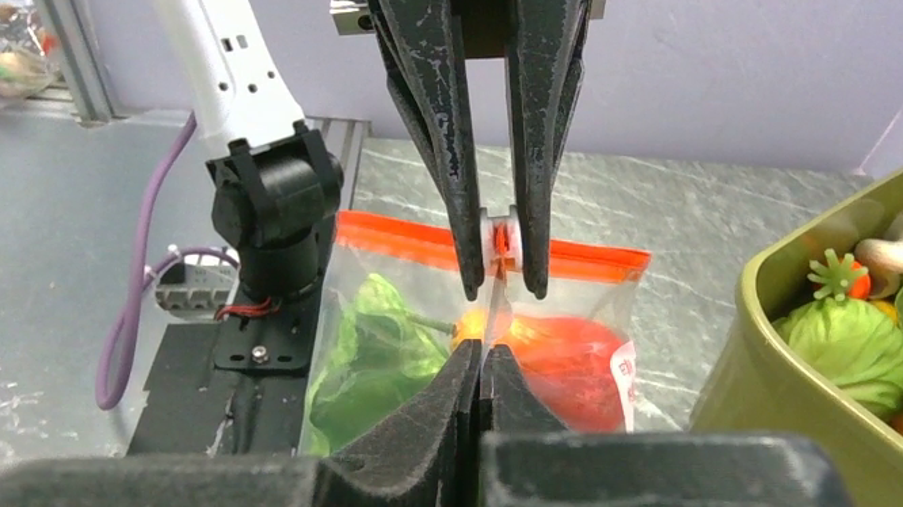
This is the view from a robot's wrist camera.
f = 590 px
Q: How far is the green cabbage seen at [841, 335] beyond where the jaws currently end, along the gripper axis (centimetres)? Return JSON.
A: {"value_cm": 14.9}
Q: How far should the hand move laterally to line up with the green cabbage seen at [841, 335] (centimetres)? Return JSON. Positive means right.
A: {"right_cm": 23.4}
